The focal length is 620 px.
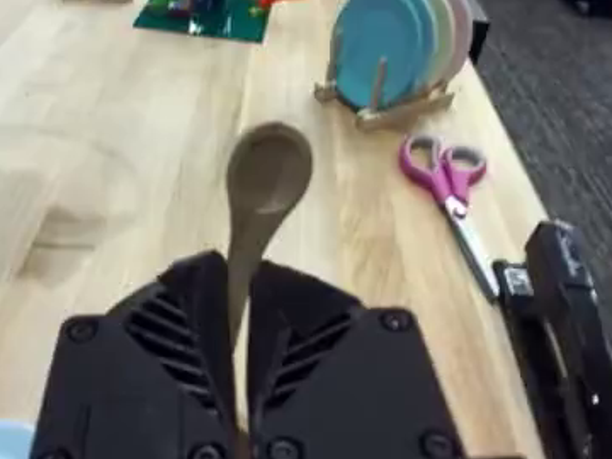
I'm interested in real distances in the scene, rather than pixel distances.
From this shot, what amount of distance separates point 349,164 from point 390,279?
0.486 ft

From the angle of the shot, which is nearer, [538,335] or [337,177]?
[538,335]

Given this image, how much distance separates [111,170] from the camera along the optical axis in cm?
50.9

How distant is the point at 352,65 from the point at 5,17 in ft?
1.38

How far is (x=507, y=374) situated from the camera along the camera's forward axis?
40.8 cm

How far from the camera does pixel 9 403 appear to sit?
0.33m

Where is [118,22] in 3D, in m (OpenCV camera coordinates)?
(-0.230, -0.254, 0.740)

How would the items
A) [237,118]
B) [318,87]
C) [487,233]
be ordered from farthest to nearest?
1. [318,87]
2. [237,118]
3. [487,233]

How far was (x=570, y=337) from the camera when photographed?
15.15 inches

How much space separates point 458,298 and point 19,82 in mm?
464

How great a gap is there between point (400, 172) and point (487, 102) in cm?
18.2

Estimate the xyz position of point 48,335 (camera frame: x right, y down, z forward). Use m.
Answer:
(-0.160, 0.066, 0.372)

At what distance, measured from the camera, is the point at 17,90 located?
587 millimetres

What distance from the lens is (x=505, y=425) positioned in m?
0.38

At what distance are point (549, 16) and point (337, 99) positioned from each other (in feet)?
10.28

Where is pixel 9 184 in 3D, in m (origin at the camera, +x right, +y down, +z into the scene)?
(-0.239, -0.036, 0.478)

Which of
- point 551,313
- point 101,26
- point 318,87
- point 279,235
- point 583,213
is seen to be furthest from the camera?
point 583,213

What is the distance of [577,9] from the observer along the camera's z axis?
135.74 inches

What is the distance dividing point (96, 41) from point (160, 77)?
0.11 meters

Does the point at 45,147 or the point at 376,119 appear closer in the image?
the point at 45,147

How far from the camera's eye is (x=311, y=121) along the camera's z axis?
617 millimetres

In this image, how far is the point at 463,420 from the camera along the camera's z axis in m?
0.37

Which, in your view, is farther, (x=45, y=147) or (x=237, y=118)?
(x=237, y=118)
